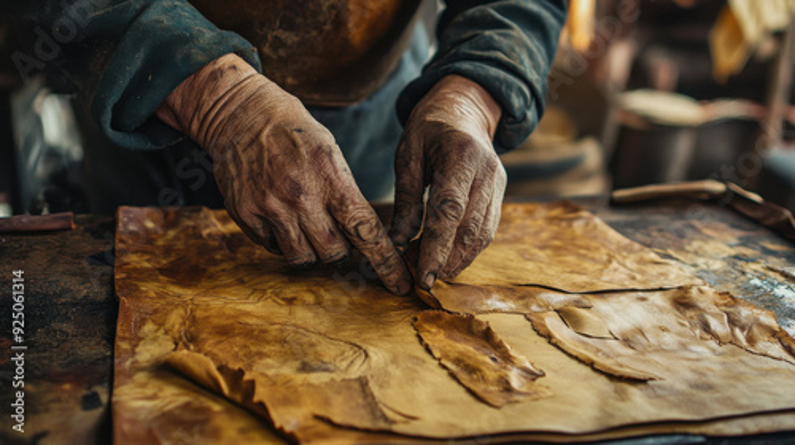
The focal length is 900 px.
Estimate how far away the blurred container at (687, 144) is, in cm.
186.5
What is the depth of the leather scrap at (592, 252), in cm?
68.7
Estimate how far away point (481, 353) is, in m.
0.54
